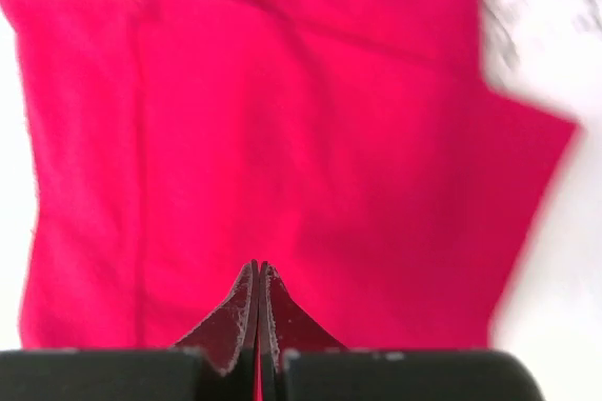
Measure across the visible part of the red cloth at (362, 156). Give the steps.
Real size ≈ 23.8 cm
Endpoints: (35, 156), (560, 156)
Size in pixels = 560 − 35 = 525 px
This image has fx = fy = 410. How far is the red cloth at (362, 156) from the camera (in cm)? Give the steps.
Distance from the camera = focal length × real size / size in pixels = 410 × 23.8 / 525 = 18.6 cm
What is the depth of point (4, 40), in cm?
23.3
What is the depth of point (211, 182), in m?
0.185
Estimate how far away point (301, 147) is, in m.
0.172
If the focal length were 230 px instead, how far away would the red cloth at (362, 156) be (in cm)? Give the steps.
Distance from the camera = focal length × real size / size in pixels = 230 × 23.8 / 525 = 10.4 cm
